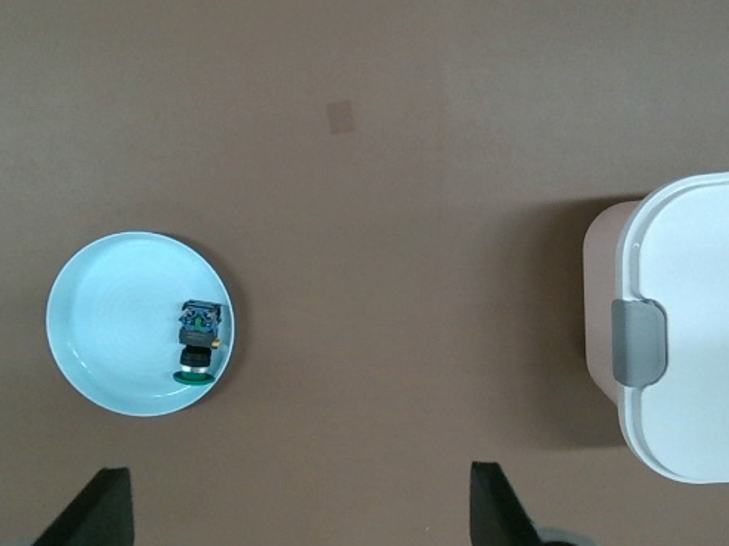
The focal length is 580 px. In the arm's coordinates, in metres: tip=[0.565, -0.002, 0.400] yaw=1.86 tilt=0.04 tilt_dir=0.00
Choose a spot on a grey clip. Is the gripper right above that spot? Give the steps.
Grey clip: at (639, 321)
Going straight down, the gripper lands at: (335, 267)
Offset right in the picture ≈ 0.225 m
Offset up in the picture ≈ -0.022 m
Picture right, in the arm's axes = (cos(yaw), sin(yaw)) = (cos(1.86), sin(1.86)) = (-0.285, 0.958)
Picture up, in the arm's axes = (-sin(yaw), cos(yaw)) = (-0.958, -0.285)
Move = offset right × picture right + offset up × picture up = 0.225 × (-0.285, 0.958) + (-0.022) × (-0.958, -0.285) = (-0.043, 0.222) m
Target = tip + move = (0.565, -0.002) + (-0.043, 0.222) = (0.522, 0.220) m
Length of the move = √((-0.043)² + 0.222²) = 0.226 m
Lined up (within 0.02 m)? 0.226 ≥ 0.02, so no
